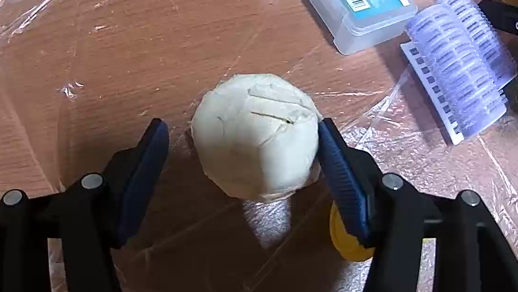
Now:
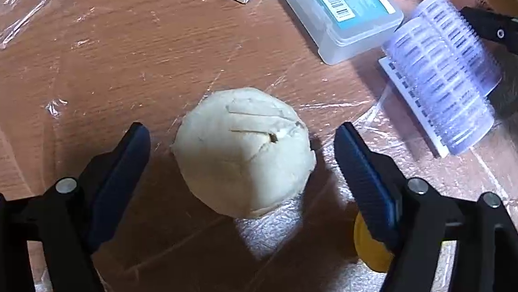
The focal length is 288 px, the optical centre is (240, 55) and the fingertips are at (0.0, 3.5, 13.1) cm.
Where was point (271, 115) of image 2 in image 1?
[291, 102]
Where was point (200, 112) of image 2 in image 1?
[220, 94]
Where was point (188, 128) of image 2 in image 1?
[206, 110]
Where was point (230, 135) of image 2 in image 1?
[249, 117]
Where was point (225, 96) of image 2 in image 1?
[244, 80]
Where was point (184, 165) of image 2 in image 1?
[201, 146]
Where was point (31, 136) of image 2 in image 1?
[45, 119]
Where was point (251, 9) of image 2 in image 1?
out of view
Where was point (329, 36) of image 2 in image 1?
[345, 26]
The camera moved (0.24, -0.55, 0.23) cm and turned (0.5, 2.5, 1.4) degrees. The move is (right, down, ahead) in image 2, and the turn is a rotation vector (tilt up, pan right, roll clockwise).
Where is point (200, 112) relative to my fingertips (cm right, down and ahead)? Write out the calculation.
In image 1: (220, 94)
Lens distortion: small
Corrected for the turn = (220, 94) rotated by (-0.5, -2.5, -1.4) degrees = (208, 97)
Shift in y = 97 - 112 = -15 px
Pixels from centre = 97 - 55 = 42 px
Depth = (focal length × move down - pixels from centre × move ahead) / shift = (288 × (-0.55) - 42 × 0.23) / (-15) = (-158.4 - 9.66) / (-15) = -168.06 / (-15) = 11.2 cm
Right of the camera = (x - centre x) × depth / focal length = (200 - 240) × 11.2 / 288 = -1.6 cm
Down from the camera = (y - centre y) × depth / focal length = (112 - 55) × 11.2 / 288 = 2.2 cm
Offset = (right, down, depth) - fingertips = (-1.6, 2.2, 11.2) - (0.0, 3.5, 13.1) = (-1.6, -1.3, -1.9) cm
Between the fingers? maybe
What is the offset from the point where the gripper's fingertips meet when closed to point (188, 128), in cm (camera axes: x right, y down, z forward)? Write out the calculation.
In image 1: (206, 110)
Lens distortion: small
Corrected for the turn = (206, 110) rotated by (-0.5, -2.5, -1.4) degrees = (195, 114)
Shift in y = 114 - 128 = -14 px
Pixels from centre = 114 - 55 = 59 px
Depth = (focal length × move down - pixels from centre × move ahead) / shift = (288 × (-0.55) - 59 × 0.23) / (-14) = (-158.4 - 13.57) / (-14) = -171.97 / (-14) = 12.3 cm
Right of the camera = (x - centre x) × depth / focal length = (188 - 240) × 12.3 / 288 = -2.2 cm
Down from the camera = (y - centre y) × depth / focal length = (128 - 55) × 12.3 / 288 = 3.1 cm
Offset = (right, down, depth) - fingertips = (-2.2, 3.1, 12.3) - (0.0, 3.5, 13.1) = (-2.2, -0.4, -0.8) cm
Between the fingers? maybe
